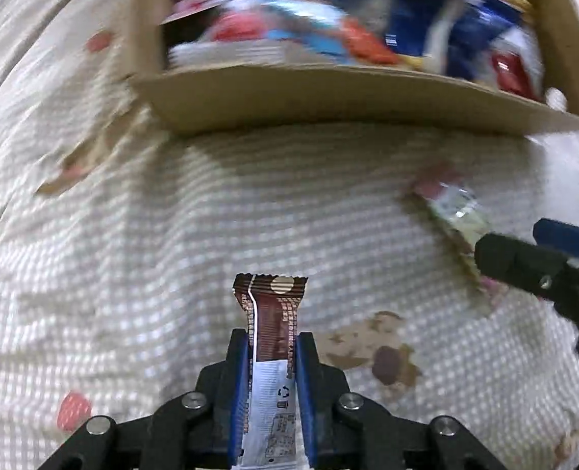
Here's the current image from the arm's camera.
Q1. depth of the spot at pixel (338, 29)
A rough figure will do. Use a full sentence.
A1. In camera coordinates, the spot at pixel (338, 29) has a depth of 5 inches.

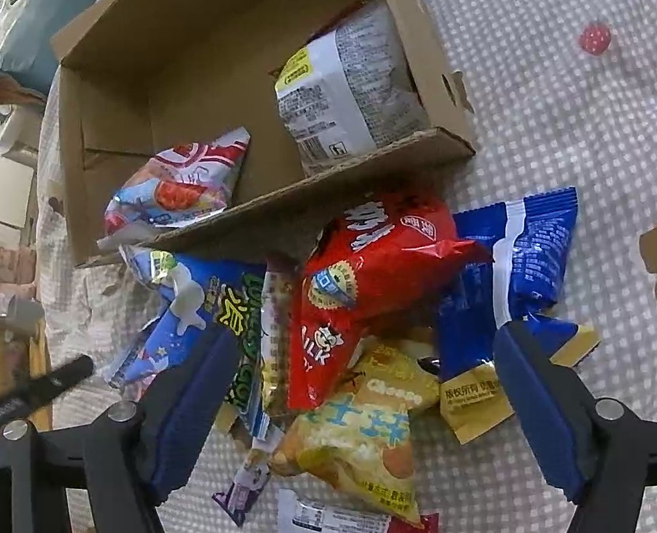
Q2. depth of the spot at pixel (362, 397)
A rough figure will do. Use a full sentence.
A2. In camera coordinates, the spot at pixel (362, 397) has a depth of 7 inches.

